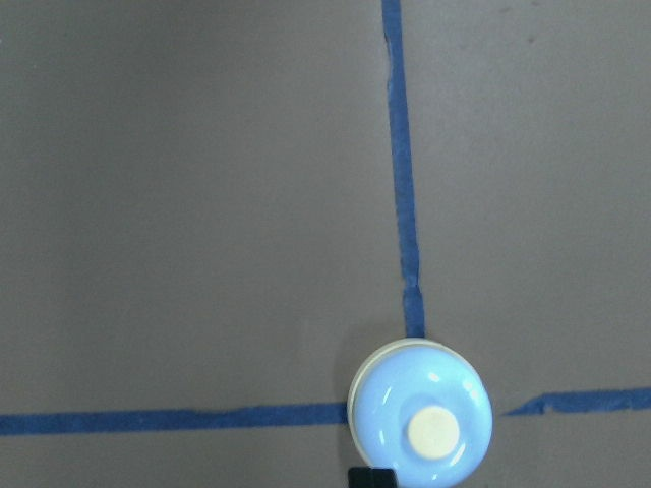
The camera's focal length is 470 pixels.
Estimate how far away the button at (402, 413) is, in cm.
20.0
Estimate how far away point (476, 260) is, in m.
0.237
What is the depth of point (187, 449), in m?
0.225
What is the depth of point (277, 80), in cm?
25.1
